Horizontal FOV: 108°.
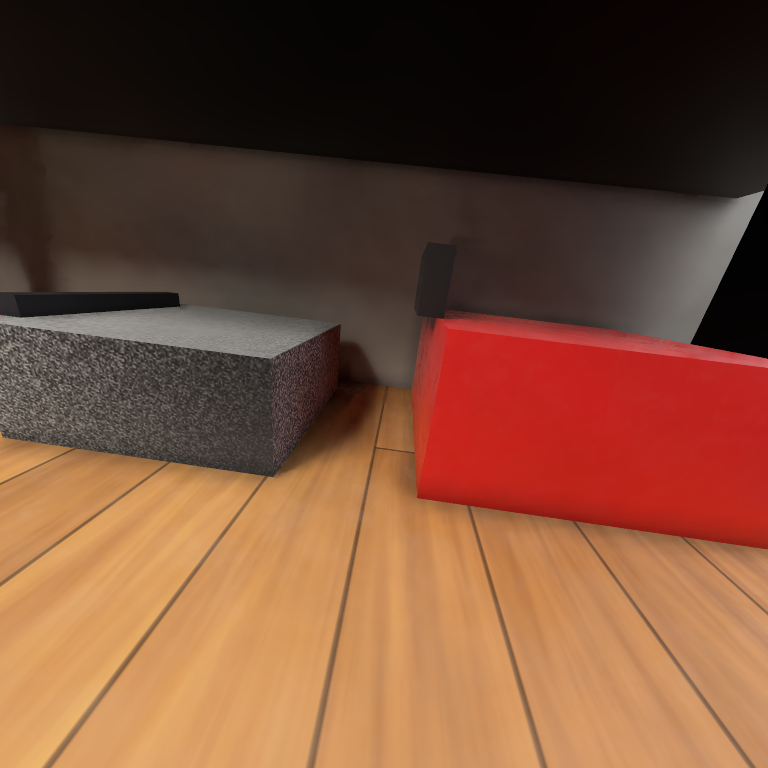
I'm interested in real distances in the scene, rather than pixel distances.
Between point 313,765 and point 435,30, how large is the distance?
0.624m

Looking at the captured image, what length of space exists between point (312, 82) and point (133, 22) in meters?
0.209

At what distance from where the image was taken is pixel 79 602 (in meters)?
0.220

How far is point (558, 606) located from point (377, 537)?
18.3 cm

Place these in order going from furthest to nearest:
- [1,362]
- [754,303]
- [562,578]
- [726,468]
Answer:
[754,303] → [1,362] → [726,468] → [562,578]

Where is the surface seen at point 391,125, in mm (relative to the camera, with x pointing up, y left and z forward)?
(449, -13, 476)

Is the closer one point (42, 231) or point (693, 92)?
point (693, 92)

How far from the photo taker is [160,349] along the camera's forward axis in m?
0.332

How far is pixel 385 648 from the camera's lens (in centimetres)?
21.4

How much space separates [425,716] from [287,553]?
16.5 centimetres

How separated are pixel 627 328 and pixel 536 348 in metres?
0.607

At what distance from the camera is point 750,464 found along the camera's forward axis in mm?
321

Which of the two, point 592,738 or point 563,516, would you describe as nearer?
point 592,738

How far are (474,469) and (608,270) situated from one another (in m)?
0.642

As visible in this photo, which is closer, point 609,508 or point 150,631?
point 150,631

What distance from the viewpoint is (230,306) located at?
2.469 feet

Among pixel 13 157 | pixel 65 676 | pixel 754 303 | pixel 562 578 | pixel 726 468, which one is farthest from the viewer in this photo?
pixel 13 157

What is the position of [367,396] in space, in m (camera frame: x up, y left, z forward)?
(-0.032, 0.042, 0.698)

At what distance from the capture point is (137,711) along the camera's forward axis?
0.170 metres

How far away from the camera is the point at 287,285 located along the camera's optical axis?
2.372ft

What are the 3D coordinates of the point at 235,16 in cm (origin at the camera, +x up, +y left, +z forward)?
(41.1, 16.6, 30.7)

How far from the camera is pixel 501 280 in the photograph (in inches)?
26.75

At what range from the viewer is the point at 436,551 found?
0.983 ft
